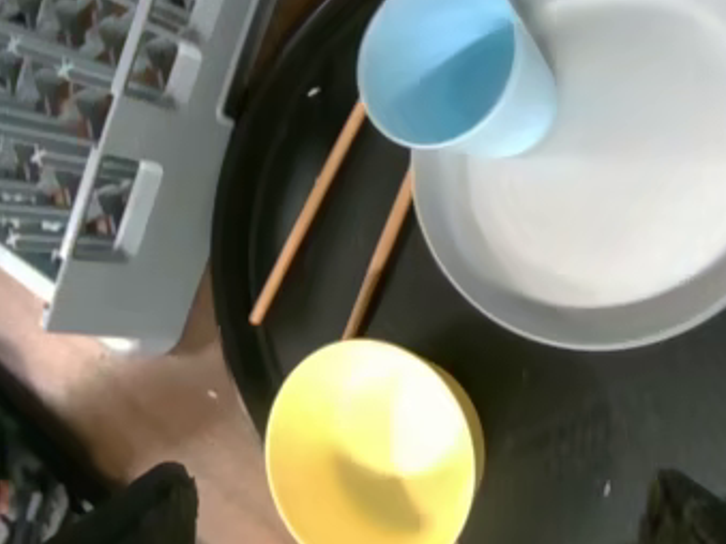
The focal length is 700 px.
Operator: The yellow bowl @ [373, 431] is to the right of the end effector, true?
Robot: nope
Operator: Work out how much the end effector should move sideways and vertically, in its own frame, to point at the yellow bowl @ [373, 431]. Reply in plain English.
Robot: Move the gripper 0.024 meters to the left and 0.186 meters down.
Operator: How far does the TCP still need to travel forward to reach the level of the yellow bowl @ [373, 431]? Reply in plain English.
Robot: 0.241 meters more.
